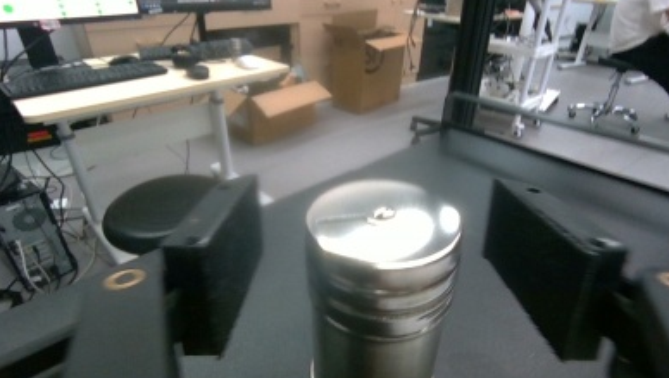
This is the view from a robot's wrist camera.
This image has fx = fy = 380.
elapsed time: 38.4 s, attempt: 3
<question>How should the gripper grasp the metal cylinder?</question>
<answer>Close both jaws gently around its sides.</answer>
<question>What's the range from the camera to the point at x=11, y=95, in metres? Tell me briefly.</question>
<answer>Maybe 0.984 metres.</answer>
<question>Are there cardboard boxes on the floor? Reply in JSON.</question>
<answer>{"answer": "yes"}</answer>
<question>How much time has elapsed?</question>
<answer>The elapsed time is 38.4 s.</answer>
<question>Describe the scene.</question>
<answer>A shiny metal cylinder stands on a dark surface between two black gripper jaws. Behind it is a room with a light-topped desk holding keyboards and monitors, a round black stool and open cardboard boxes on the floor. Someone is sitting at the far right, only partly in view.</answer>
